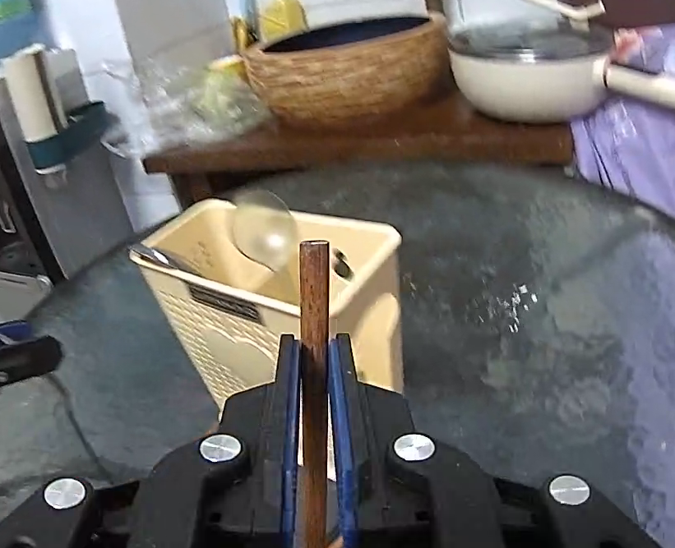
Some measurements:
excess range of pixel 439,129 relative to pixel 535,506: 69 cm
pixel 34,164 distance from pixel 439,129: 76 cm
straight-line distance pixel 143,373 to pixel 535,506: 41 cm
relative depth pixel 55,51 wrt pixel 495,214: 35 cm
